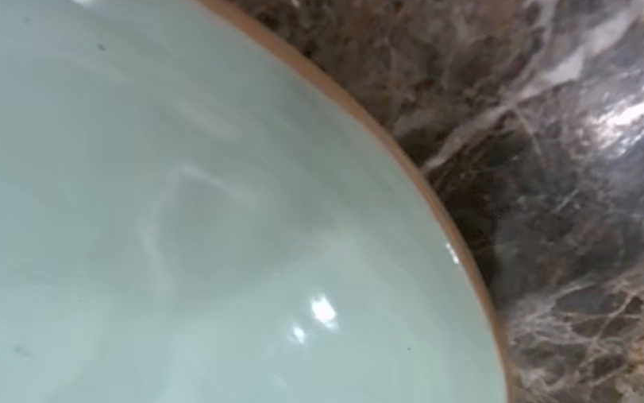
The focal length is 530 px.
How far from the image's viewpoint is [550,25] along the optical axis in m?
0.098

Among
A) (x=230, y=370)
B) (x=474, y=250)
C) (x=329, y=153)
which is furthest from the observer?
(x=230, y=370)

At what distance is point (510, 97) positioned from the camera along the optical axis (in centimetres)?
10.5

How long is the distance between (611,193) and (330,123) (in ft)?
0.202

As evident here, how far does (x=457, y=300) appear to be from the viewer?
100 mm

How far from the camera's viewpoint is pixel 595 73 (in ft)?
0.328

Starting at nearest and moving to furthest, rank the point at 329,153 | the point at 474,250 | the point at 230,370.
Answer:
1. the point at 329,153
2. the point at 474,250
3. the point at 230,370

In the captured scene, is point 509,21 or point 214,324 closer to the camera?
point 509,21

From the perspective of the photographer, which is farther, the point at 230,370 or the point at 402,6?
the point at 230,370

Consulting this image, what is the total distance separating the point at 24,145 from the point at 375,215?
0.080 metres

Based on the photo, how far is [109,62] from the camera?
0.106m

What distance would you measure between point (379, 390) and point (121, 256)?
7.1 centimetres

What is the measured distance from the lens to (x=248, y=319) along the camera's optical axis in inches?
5.29

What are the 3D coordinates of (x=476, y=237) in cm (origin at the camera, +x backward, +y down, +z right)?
(-11.9, 0.8, 3.6)

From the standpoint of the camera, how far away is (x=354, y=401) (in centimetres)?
13.5

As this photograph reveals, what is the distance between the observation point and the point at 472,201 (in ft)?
0.379

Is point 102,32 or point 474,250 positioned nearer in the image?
point 102,32

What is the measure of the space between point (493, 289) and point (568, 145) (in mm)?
36

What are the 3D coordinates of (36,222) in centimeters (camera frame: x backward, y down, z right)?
(-13.5, 0.6, -6.8)

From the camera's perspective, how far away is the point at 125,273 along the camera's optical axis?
0.450 feet

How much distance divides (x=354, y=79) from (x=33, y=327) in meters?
0.109

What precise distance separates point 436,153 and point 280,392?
0.074 m

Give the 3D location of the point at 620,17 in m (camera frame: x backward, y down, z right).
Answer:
(-0.095, -0.031, 0.054)
